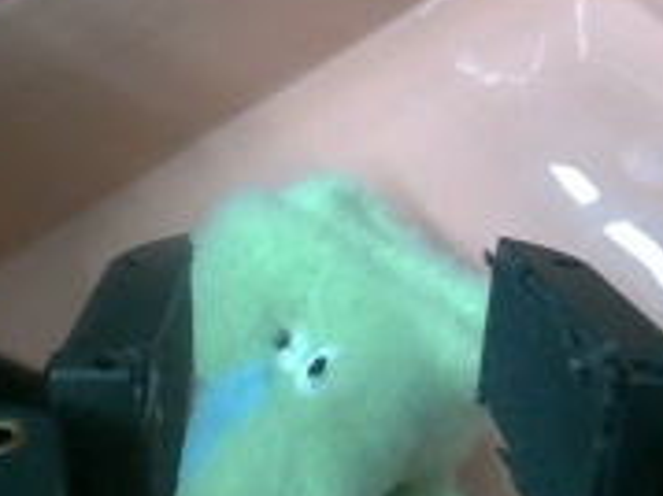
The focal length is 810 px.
Q: Checking: how far is the point at (24, 72) from my camera right now?
[A] 20.2 centimetres [B] 37.2 centimetres [C] 68.5 centimetres [D] 126.0 centimetres
A: [A]
Q: Quick one: depth of the point at (650, 135)?
[A] 80.0 centimetres [B] 155.8 centimetres [C] 21.1 centimetres [D] 41.1 centimetres
A: [C]
Q: What's the range from the camera to the point at (620, 449)?
[A] 7.4 centimetres [B] 15.3 centimetres
A: [A]
Q: Along the optical axis, what's the offset from the point at (361, 316) to the point at (187, 90)?
[A] 7.8 centimetres [B] 2.0 centimetres [C] 4.0 centimetres
A: [A]
Q: What distance separates the point at (290, 446) from the camera?
[A] 7.8 centimetres [B] 14.0 centimetres
A: [B]
Q: From this vantage point, how far off is the point at (142, 346)?
[A] 7.2 centimetres [B] 11.4 centimetres [C] 4.5 centimetres
A: [A]
